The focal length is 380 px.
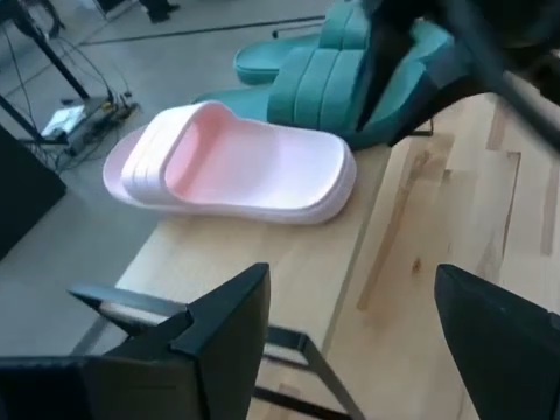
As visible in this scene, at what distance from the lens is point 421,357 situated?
34.2cm

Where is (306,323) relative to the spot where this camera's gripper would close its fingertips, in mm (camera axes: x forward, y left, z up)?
(138, 4, -54)

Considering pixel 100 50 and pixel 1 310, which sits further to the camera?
pixel 100 50

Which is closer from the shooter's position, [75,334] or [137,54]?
[75,334]

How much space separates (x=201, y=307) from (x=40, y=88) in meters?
4.387

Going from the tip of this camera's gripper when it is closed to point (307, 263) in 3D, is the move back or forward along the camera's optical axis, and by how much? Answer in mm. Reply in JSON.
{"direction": "forward", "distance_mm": 169}

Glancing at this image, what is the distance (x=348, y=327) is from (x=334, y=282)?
0.154m

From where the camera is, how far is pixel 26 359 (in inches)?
1.50

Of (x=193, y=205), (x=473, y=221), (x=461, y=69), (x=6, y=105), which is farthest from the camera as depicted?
(x=6, y=105)

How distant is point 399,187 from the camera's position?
1.608ft

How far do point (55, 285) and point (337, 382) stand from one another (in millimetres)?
2082

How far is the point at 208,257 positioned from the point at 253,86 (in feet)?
0.717

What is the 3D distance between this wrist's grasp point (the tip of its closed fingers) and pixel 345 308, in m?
0.311

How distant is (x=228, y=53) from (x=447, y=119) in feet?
9.205

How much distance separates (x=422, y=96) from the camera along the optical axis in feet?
0.778

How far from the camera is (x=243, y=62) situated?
1.515 feet

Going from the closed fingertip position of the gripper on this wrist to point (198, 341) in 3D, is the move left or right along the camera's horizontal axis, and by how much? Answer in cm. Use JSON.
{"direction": "left", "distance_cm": 3.5}

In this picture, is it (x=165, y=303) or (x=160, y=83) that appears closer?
(x=165, y=303)

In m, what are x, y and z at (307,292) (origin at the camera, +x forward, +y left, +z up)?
(0.260, -0.020, -0.057)

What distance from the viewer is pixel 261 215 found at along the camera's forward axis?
0.301 metres

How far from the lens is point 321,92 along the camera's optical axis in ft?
1.072

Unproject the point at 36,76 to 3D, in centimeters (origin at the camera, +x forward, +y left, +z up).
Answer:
(397.8, 238.1, 131.7)

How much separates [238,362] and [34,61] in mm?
4897

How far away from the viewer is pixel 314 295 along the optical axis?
0.257 m

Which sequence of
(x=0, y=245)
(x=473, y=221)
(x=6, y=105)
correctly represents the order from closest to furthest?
(x=473, y=221) < (x=0, y=245) < (x=6, y=105)

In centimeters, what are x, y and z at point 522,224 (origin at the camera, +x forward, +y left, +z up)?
(39.0, -26.8, -1.6)

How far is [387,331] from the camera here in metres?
0.369
